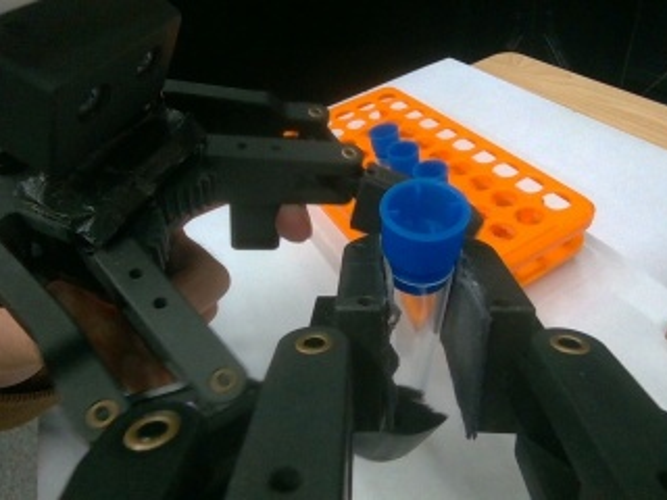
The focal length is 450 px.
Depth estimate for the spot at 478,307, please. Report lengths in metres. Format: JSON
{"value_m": 0.071}

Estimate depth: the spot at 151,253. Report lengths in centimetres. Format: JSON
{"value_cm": 13.3}

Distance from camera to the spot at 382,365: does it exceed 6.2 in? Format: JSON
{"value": false}

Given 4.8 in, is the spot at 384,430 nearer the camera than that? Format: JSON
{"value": true}

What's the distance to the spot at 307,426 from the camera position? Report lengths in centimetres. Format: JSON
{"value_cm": 5.2}

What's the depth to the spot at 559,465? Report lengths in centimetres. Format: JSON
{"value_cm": 6.3}

